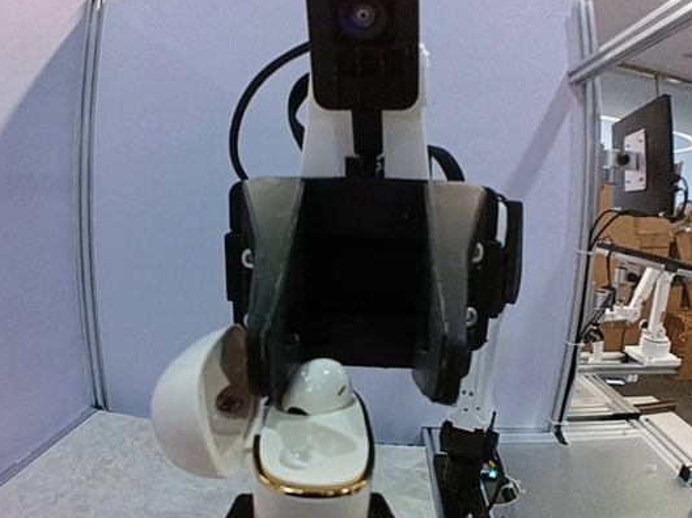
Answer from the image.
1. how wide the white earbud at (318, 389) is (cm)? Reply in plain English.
The physical width of the white earbud at (318, 389) comes out to 1.4 cm.
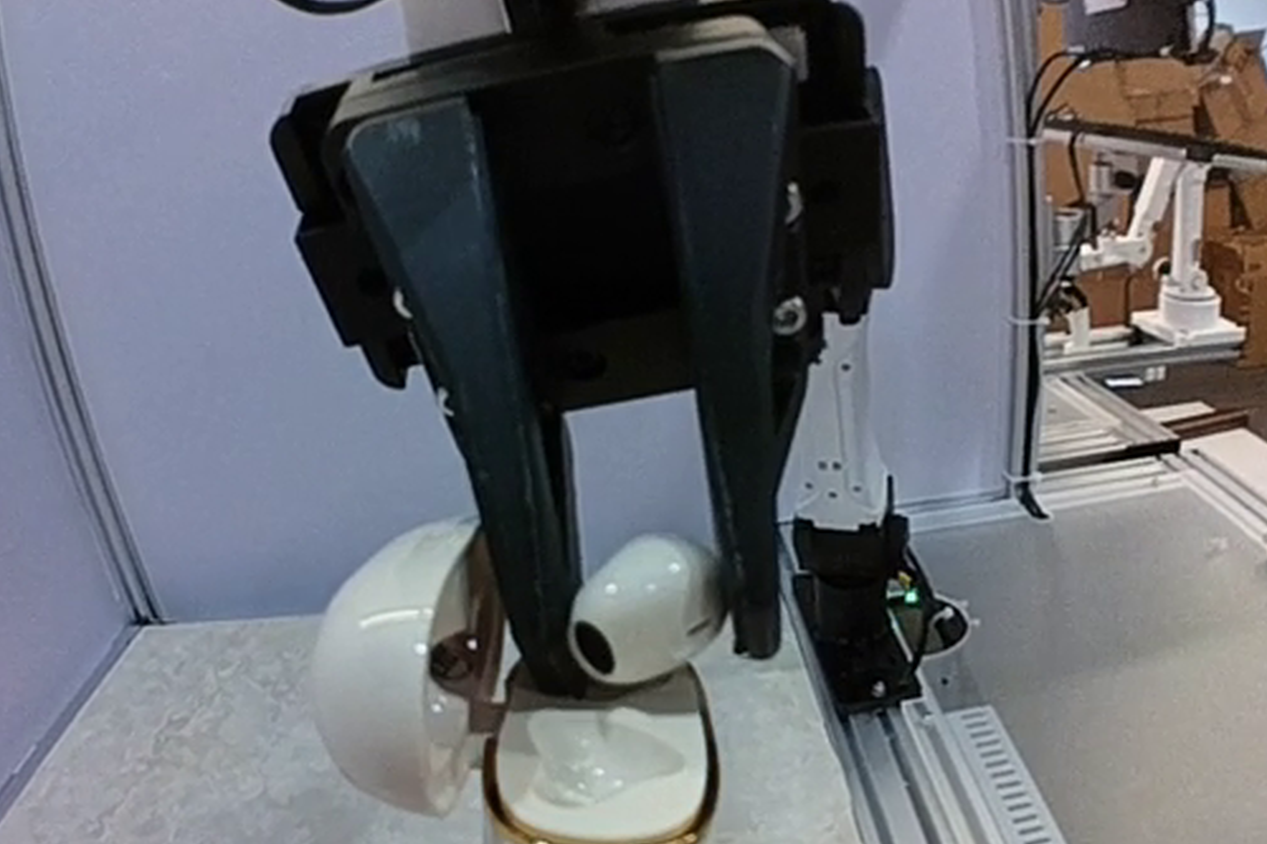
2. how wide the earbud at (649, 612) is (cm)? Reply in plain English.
The physical width of the earbud at (649, 612) comes out to 1.8 cm.
